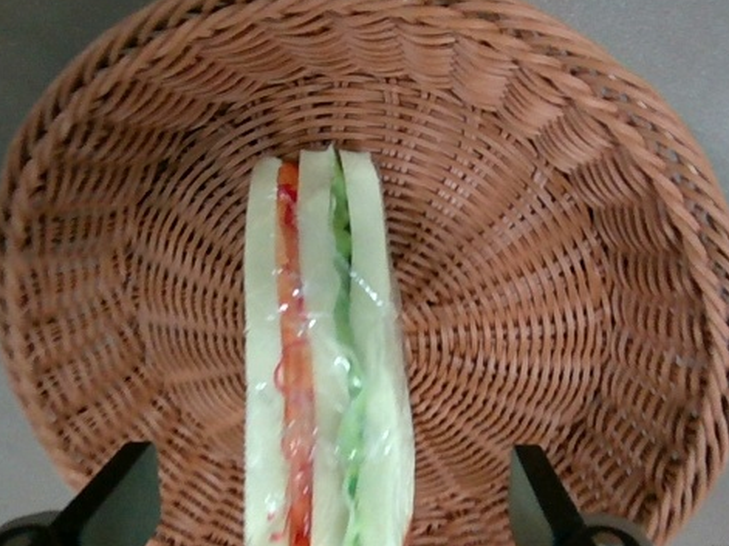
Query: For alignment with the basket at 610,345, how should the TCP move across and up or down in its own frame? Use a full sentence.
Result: To face the basket at 610,345 head-on, the hand should translate 108 mm right and 1 mm up.
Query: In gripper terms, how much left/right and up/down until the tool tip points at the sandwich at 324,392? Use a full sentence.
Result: The lateral and vertical move bringing the gripper in line with the sandwich at 324,392 is 6 mm left and 6 mm up.
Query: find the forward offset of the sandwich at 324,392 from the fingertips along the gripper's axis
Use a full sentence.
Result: The gripper's remaining advance to be level with the sandwich at 324,392 is 28 mm.
